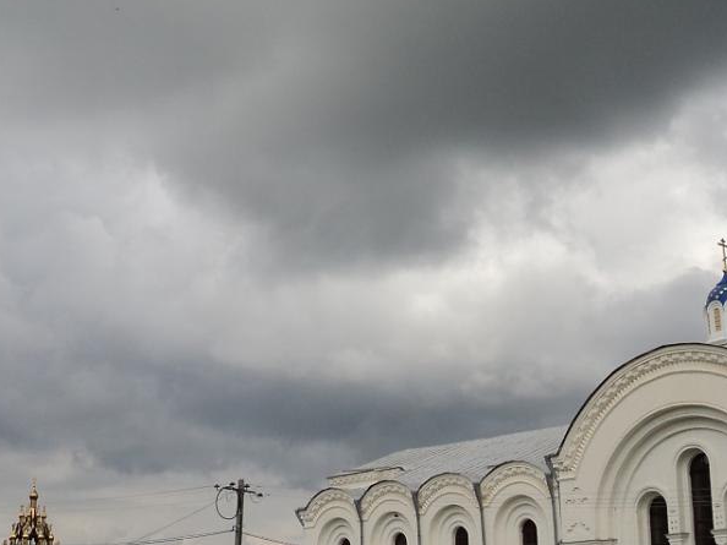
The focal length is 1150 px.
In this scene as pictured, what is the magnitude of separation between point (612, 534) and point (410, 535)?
888cm

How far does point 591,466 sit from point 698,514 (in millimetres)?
3159

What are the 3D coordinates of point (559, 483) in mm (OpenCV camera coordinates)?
(5500, 5894, 31942)

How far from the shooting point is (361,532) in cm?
3937

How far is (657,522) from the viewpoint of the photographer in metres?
30.2

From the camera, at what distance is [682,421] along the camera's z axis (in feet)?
96.7

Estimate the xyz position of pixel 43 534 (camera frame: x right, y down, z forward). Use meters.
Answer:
(-17.60, 14.42, 63.17)

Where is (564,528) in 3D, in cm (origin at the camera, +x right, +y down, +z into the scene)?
(555, 705, 3142)

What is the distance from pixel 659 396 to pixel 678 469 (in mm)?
1958

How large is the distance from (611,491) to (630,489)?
1.75 ft

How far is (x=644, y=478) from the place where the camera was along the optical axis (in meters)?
30.2

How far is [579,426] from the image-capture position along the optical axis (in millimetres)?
31526

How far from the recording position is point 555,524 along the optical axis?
32.3 m

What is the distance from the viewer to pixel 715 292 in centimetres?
3728

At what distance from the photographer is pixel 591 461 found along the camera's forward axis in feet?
102

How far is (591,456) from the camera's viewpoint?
3106 centimetres

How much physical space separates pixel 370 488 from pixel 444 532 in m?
3.65

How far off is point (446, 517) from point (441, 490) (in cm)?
101
